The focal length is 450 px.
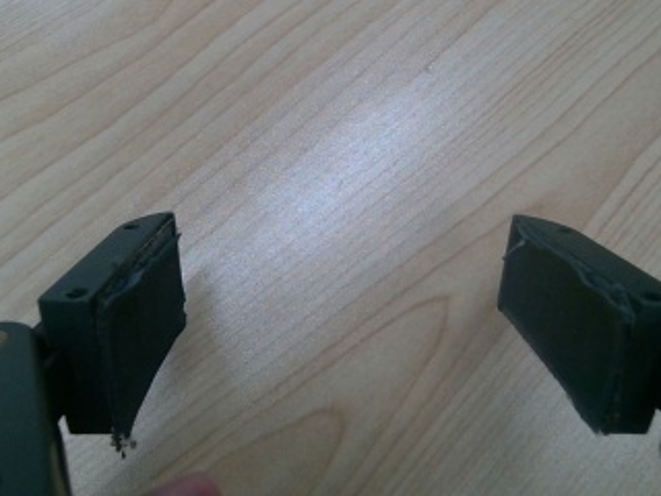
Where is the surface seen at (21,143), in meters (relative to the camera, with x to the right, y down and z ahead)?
(-0.086, -0.029, 0.121)

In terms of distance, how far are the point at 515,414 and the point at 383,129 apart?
0.085m

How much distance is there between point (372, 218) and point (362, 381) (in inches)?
1.71

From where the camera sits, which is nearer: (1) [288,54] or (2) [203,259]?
(2) [203,259]

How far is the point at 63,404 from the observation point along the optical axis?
0.068 metres

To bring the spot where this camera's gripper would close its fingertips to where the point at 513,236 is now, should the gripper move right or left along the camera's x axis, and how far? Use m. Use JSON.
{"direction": "right", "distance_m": 0.037}

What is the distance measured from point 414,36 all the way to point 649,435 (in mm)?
130

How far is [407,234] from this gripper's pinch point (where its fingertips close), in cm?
2.6

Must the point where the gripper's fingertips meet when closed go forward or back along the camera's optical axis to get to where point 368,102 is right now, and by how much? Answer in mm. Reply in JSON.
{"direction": "forward", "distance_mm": 28}

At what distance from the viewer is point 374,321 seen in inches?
4.56

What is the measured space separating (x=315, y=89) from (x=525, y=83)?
67mm

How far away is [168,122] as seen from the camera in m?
0.128

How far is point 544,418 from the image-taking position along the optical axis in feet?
0.369

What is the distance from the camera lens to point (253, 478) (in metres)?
0.102

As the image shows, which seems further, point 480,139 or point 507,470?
point 480,139

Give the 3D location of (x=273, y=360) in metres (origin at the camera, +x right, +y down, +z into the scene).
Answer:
(-0.014, 0.028, 0.111)

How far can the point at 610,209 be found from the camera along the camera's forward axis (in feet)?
0.433

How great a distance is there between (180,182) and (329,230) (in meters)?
0.043

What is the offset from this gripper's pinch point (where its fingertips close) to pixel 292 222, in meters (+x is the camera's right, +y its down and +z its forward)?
(-0.011, -0.002, 0.014)

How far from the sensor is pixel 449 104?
0.138 meters

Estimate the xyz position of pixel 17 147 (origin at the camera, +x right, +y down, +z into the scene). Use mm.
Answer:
(-87, -28, 121)

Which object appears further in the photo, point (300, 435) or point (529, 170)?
point (529, 170)

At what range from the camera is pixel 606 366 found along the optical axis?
7.1 cm

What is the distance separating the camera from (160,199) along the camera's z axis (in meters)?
0.120
